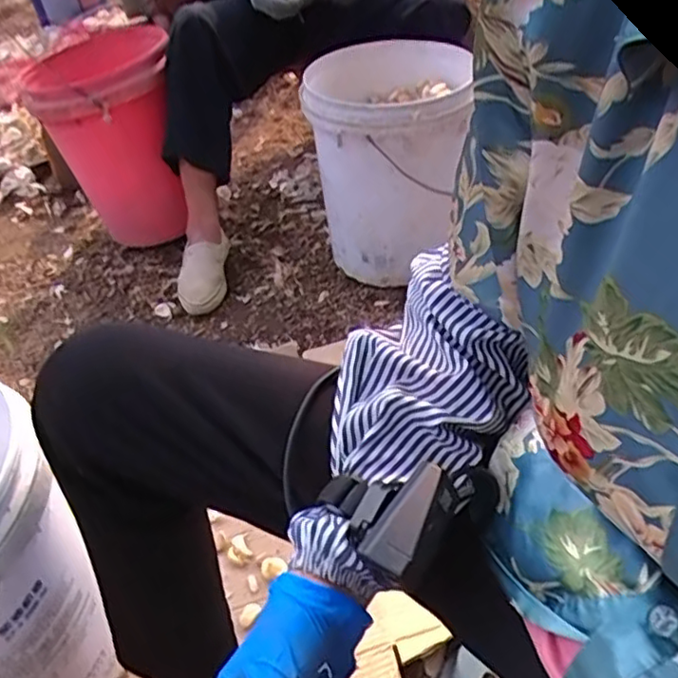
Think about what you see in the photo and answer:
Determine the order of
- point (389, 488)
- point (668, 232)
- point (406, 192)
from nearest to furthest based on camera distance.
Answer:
point (668, 232) < point (389, 488) < point (406, 192)

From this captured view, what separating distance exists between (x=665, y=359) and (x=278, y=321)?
1.059 meters

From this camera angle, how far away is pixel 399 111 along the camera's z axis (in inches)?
41.63

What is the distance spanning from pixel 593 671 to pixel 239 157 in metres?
1.751

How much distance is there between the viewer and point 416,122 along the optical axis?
1062mm

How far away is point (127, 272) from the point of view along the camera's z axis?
4.909 ft

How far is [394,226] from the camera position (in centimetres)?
121.2

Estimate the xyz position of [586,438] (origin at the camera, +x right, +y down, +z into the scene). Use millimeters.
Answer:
(105, 42, 274)

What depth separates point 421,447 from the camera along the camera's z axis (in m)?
0.409

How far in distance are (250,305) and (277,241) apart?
0.800 feet

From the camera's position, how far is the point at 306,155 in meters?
1.803

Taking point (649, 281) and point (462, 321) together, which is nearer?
point (649, 281)

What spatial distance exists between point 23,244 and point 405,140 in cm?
109.9

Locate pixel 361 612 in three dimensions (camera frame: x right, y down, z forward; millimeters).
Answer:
(13, 160, 375)

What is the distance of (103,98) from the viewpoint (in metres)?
1.380

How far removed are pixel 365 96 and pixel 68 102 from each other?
2.113 feet

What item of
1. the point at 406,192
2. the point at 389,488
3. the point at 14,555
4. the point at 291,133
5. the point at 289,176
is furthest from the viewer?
the point at 291,133

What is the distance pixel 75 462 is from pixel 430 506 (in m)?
0.261

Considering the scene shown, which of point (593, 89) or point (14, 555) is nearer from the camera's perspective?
point (593, 89)

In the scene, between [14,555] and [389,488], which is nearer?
[389,488]

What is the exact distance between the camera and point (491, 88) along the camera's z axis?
0.290 m

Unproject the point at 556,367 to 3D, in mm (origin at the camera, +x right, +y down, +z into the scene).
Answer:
(101, 13, 297)

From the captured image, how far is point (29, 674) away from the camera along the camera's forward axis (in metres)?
0.626
